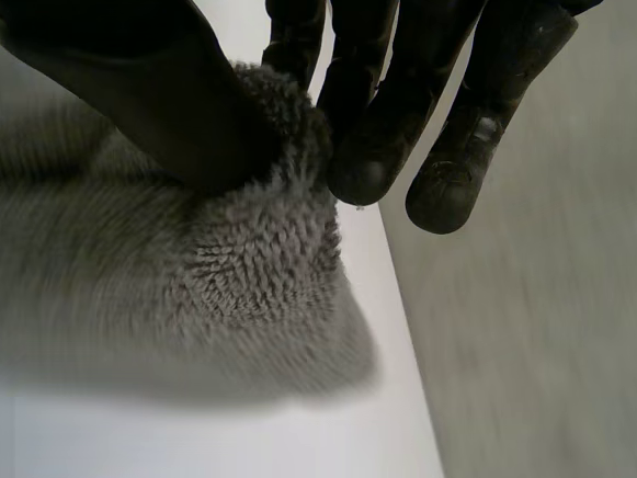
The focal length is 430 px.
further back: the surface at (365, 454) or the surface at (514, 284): The surface at (514, 284).
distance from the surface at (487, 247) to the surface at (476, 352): 146 mm.
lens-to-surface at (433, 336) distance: 630 mm.
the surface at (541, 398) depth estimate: 554 mm.
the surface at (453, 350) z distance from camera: 615 mm.
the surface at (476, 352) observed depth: 599 mm.
